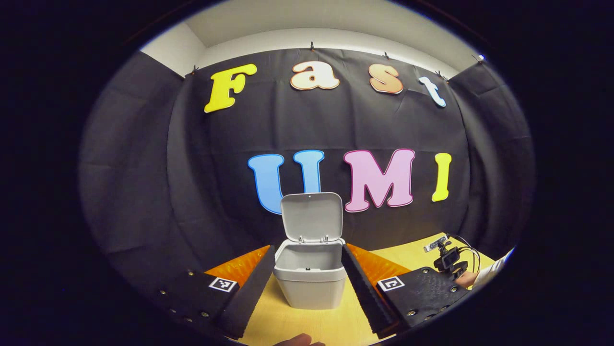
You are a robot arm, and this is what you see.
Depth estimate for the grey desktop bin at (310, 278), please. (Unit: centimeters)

Maybe 31.7 cm.

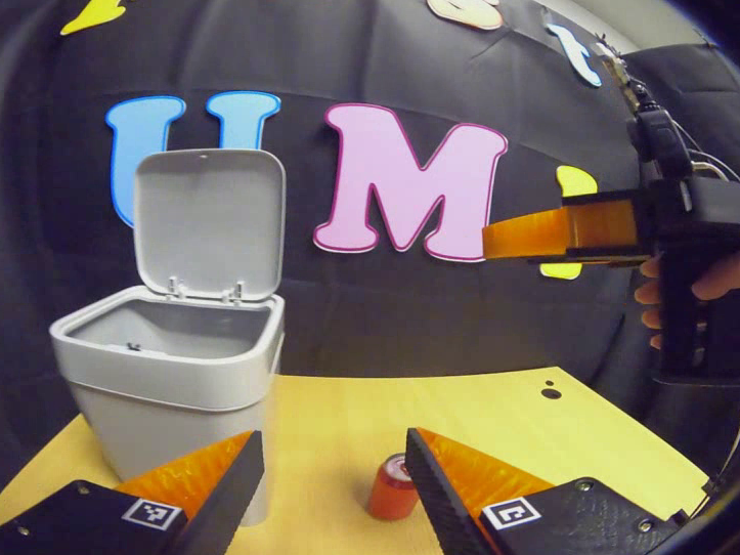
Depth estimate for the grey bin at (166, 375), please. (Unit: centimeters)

Maybe 20.4 cm.

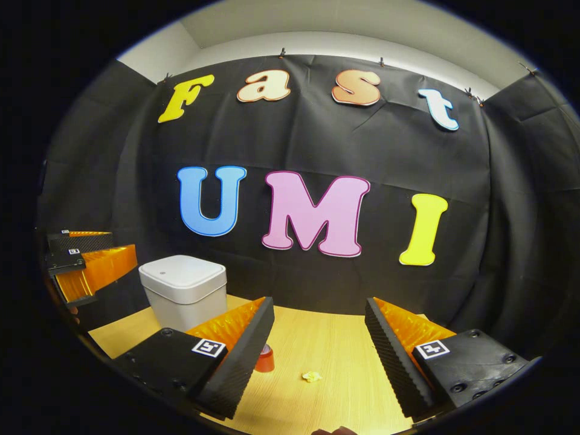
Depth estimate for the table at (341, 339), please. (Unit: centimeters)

Maybe 55.3 cm.

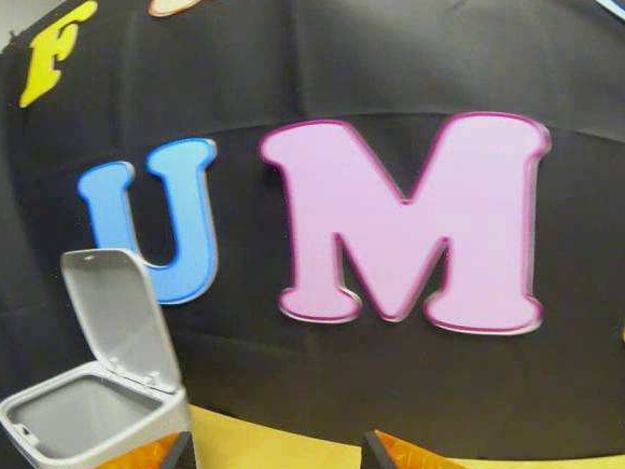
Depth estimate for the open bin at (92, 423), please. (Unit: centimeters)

Maybe 35.8 cm.

